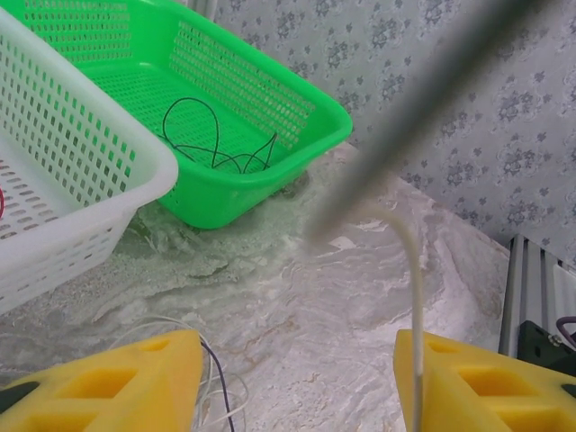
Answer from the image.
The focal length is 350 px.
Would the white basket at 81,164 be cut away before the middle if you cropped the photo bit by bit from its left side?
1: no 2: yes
2

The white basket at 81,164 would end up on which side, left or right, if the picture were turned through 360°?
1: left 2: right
1

